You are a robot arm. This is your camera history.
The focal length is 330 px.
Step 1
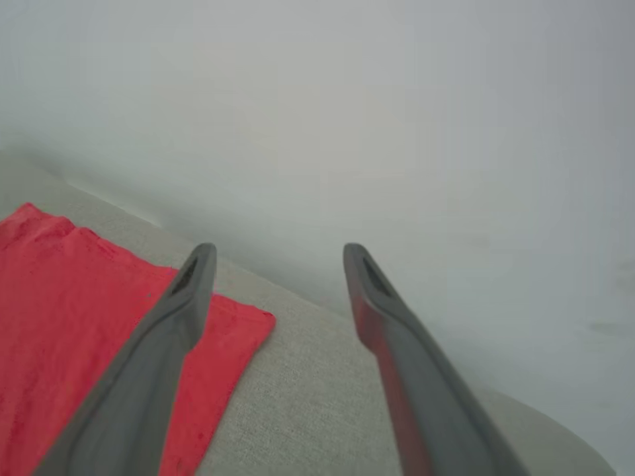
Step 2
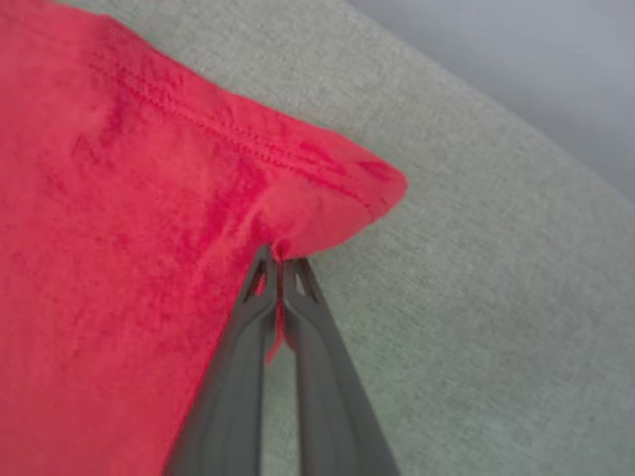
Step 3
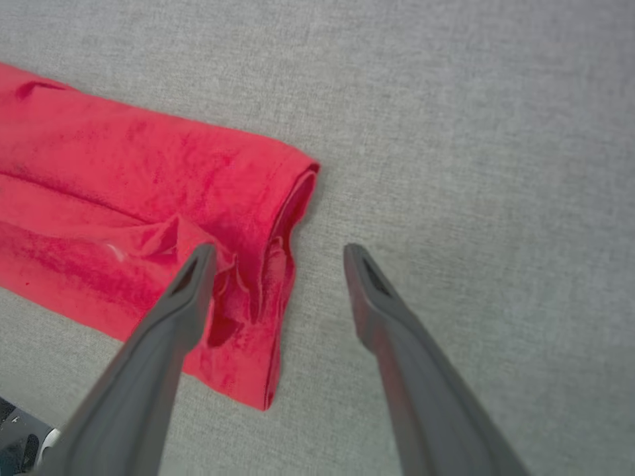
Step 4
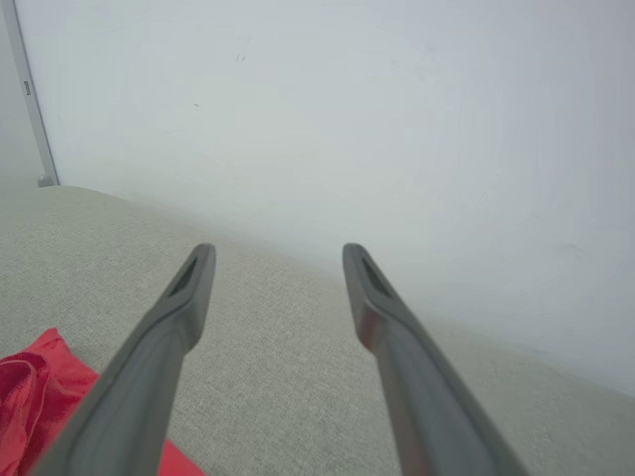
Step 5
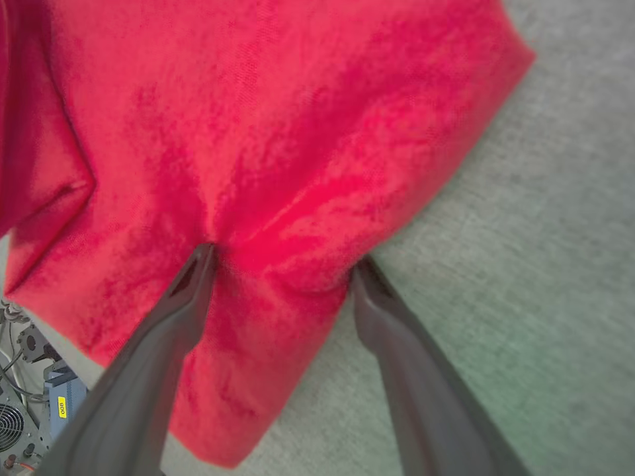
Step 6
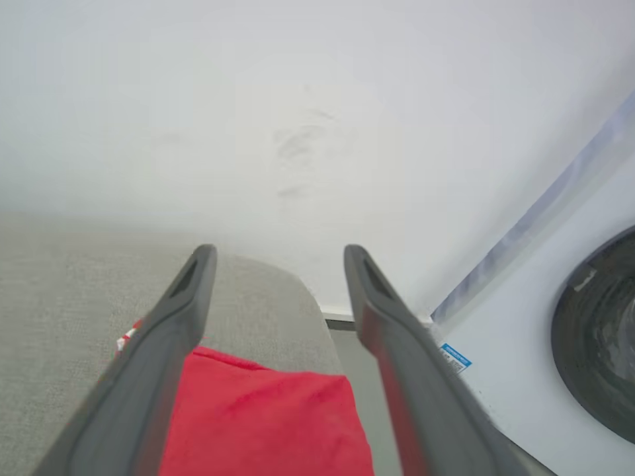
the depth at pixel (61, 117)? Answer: 0.400 m
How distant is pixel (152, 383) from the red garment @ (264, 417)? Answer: 0.208 m
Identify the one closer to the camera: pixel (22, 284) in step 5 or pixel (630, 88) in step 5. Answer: pixel (630, 88) in step 5
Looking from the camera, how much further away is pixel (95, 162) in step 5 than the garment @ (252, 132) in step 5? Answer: 0.026 m
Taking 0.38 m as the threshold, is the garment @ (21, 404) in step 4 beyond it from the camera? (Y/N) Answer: N
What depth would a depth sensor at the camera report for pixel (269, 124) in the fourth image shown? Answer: 0.573 m
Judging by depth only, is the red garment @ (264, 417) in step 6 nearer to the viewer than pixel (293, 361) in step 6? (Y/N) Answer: Y
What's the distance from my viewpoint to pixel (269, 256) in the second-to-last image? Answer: 0.096 m
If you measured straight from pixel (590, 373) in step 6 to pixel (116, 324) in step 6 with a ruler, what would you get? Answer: 0.956 m
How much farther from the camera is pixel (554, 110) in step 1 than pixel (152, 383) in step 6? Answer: 0.279 m
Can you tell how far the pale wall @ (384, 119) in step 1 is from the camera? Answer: 0.390 m
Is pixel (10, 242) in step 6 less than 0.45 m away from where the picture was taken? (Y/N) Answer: Y
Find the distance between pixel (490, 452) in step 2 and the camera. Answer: 0.146 m
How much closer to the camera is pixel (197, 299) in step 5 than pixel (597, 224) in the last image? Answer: 0.593 m
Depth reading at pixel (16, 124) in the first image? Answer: 0.596 m
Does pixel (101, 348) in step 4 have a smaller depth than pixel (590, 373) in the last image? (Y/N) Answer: Y
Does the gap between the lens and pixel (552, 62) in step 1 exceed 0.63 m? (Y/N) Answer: N
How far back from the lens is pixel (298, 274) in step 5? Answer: 0.092 m
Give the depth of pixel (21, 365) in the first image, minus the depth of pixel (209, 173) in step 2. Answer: 0.103 m
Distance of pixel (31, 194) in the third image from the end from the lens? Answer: 0.537 m
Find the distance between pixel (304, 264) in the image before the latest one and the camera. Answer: 0.091 m
